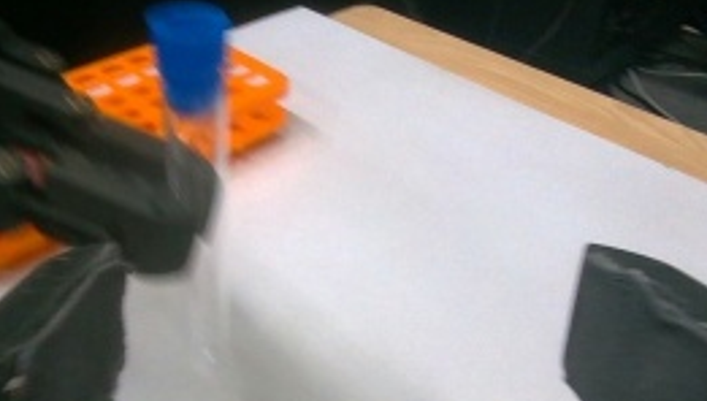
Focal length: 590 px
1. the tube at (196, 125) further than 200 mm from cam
no
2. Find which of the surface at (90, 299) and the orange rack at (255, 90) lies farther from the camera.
the orange rack at (255, 90)
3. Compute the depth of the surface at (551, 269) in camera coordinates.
349 mm
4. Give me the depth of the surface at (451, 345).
302 mm
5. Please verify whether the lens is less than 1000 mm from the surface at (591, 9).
no
